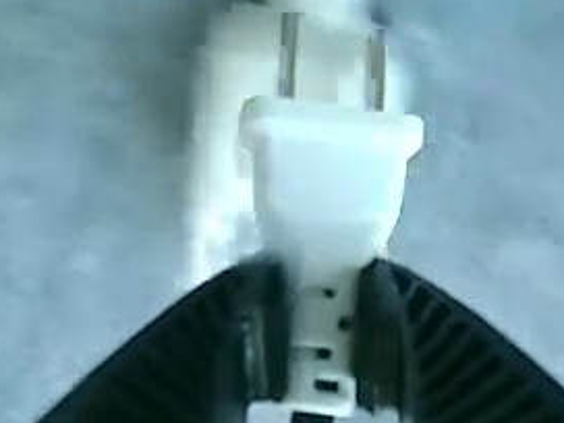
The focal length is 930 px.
Along the viewing direction, how far away is the white block located at column 220, row 144?

Depth: 16.4 cm.

How far would I have to move to get from the white block located at column 220, row 144 to the white two-prong plug located at column 330, row 171 in a straight line?

They're about 3.9 cm apart.

Quick one: depth of the white two-prong plug located at column 330, row 171?

12.9 cm, roughly.

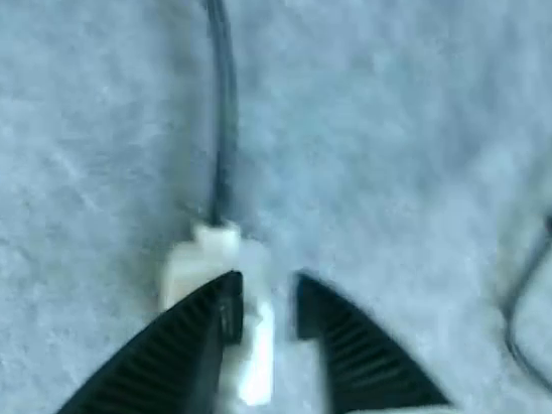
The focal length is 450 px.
Along the viewing direction, how far away is the small white two-prong plug located at column 195, row 260?

Depth: 13.7 cm.

How far would I have to move to get from the point at column 168, row 41 to the point at column 176, row 309 in a straight line?

They're about 6.6 cm apart.

Quick one: depth of the point at column 84, row 329?

14.5 cm, roughly.

